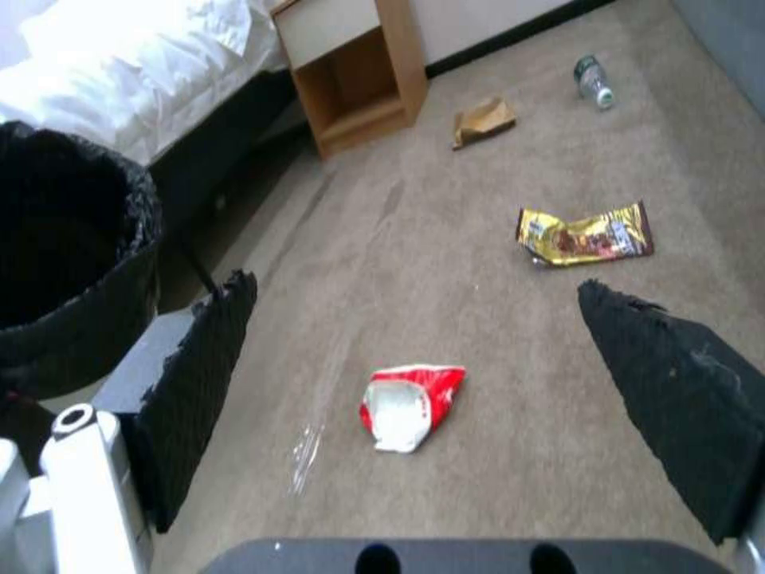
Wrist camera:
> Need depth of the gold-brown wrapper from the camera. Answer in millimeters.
645 mm.
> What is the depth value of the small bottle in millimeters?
Depth: 934 mm.
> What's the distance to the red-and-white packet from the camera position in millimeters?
552 mm or so.
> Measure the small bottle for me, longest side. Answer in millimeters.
Roughly 141 mm at its longest.
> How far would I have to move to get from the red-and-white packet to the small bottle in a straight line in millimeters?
Around 790 mm, point to point.
